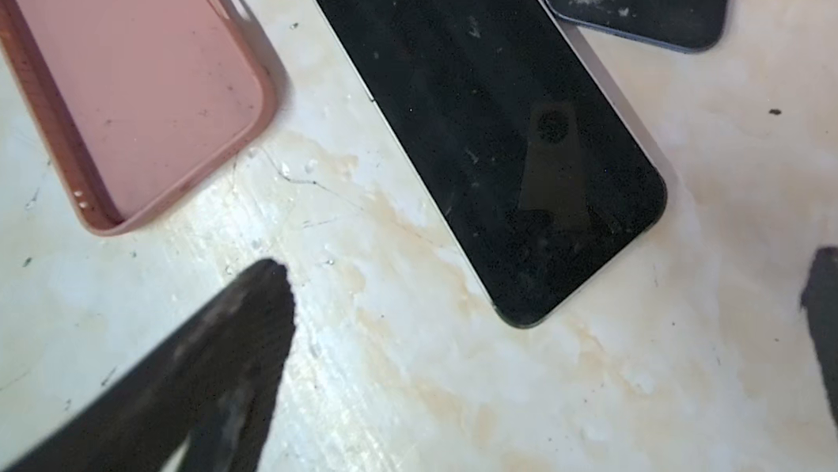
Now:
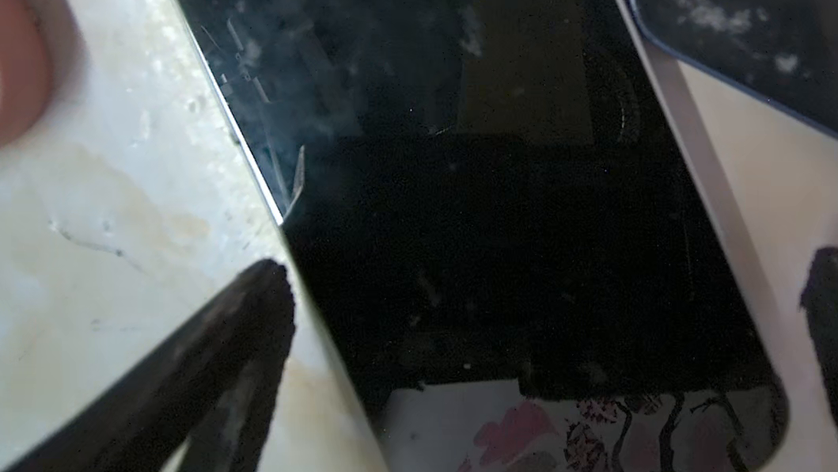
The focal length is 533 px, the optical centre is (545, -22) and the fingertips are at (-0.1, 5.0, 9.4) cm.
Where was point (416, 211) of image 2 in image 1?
[460, 117]
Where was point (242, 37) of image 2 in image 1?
[370, 51]
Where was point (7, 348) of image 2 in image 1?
[263, 245]
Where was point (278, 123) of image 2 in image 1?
[389, 88]
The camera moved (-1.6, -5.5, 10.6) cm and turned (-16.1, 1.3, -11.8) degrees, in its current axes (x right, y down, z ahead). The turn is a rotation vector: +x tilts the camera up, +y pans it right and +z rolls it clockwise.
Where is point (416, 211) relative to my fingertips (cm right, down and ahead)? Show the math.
Match in image 1: (460, 117)
Lens distortion: small
With the camera's turn undone = (460, 117) rotated by (16.1, -1.3, 11.8) degrees = (439, -55)
Parallax in y = -55 - 211 = -266 px
Pixels from centre = -55 - (-22) = -33 px
Depth = (focal length * move down - pixels from centre * move ahead) / parallax = (533 * (-5.5) - (-33) * 10.6) / (-266) = (-2931.5 - (-349.8)) / (-266) = -2581.7 / (-266) = 9.7 cm
Right of the camera: about -2.3 cm
Down from the camera: about 4.0 cm
From the fingertips = (right, down, depth) - fingertips = (-2.3, 4.0, 9.7) - (-0.1, 5.0, 9.4) = (-2.2, -1.0, 0.3) cm
Would closing now pinch that exact spot? maybe
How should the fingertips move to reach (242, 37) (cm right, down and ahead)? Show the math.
Match in image 1: (370, 51)
Lens distortion: small
With the camera's turn undone = (370, 51) rotated by (16.1, -1.3, 11.8) degrees = (359, -138)
Parallax in y = -138 - 37 = -175 px
Pixels from centre = -138 - (-22) = -116 px
Depth = (focal length * move down - pixels from centre * move ahead) / parallax = (533 * (-5.5) - (-116) * 10.6) / (-175) = (-2931.5 - (-1229.6)) / (-175) = -1701.9 / (-175) = 9.7 cm
Right of the camera = (x - centre x) * depth / focal length = (242 - 545) * 9.7 / 533 = -5.5 cm
Down from the camera = (y - centre y) * depth / focal length = (37 - (-22)) * 9.7 / 533 = 1.1 cm
From the fingertips = (right, down, depth) - fingertips = (-5.5, 1.1, 9.7) - (-0.1, 5.0, 9.4) = (-5.4, -3.9, 0.3) cm
Would closing now pinch that exact spot? no
